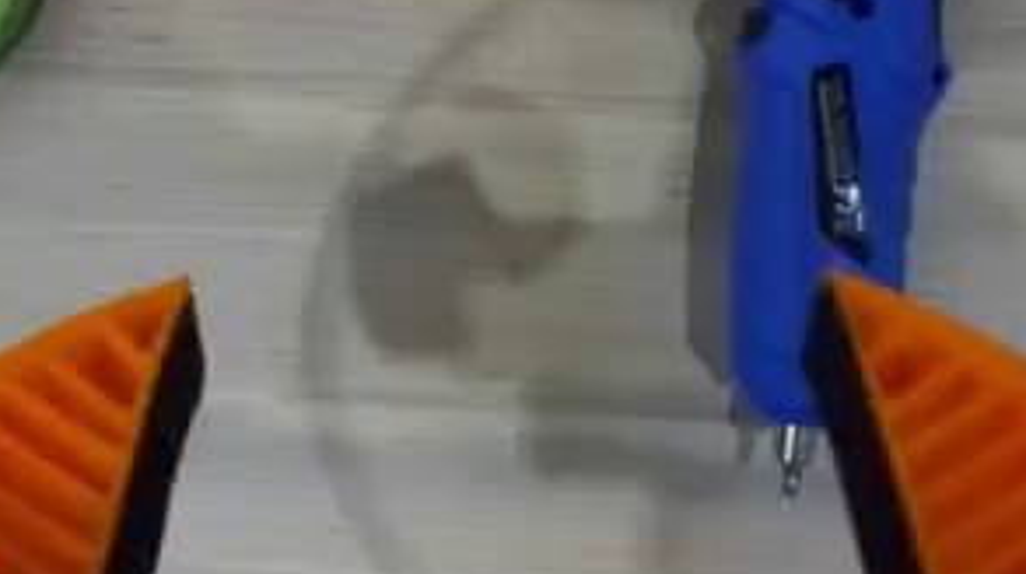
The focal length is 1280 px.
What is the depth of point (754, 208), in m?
0.333
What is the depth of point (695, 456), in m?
0.379
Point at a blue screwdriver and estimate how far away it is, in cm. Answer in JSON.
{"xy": [856, 29], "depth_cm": 32.0}
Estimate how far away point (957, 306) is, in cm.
36.9
